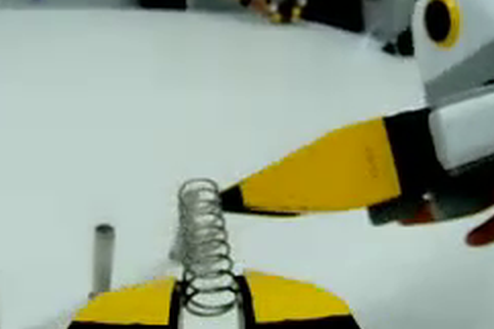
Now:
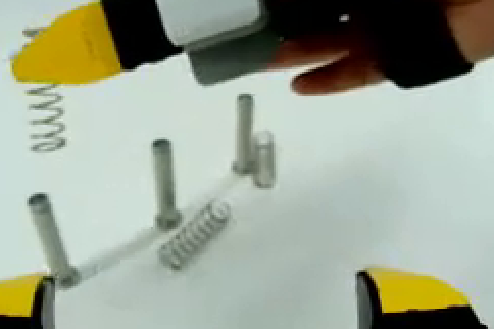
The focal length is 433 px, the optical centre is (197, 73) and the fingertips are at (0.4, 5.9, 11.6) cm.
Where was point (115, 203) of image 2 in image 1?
[48, 277]
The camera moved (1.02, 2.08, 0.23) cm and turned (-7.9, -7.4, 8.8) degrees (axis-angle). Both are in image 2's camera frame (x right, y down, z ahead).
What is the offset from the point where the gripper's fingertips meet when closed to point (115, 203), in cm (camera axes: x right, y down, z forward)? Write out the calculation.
In image 1: (48, 277)
Lens distortion: too large to triangulate
Estimated depth: about 27.6 cm
Right of the camera: about -5.5 cm
Down from the camera: about 8.6 cm
From the fingertips = (right, down, depth) - fingertips = (-5.5, 8.6, 27.6) - (0.4, 5.9, 11.6) = (-5.9, 2.7, 16.0) cm
If I closed now, would that point be between the fingertips? no
